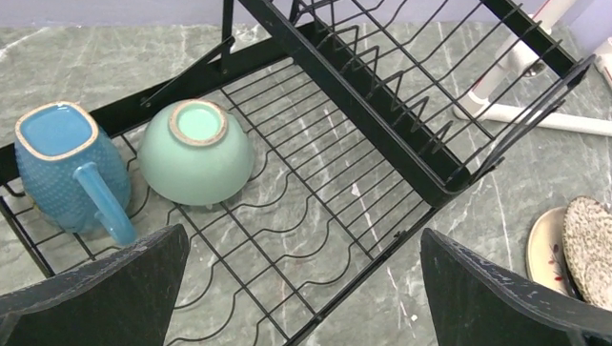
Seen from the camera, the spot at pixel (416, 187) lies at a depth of 24 centimeters.
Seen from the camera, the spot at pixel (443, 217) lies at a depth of 52 centimeters.
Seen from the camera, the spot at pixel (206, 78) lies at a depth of 47 centimeters.
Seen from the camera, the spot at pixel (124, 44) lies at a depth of 53 centimeters.
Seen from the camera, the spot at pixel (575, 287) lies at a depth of 49 centimeters.
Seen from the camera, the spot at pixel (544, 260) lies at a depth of 52 centimeters.
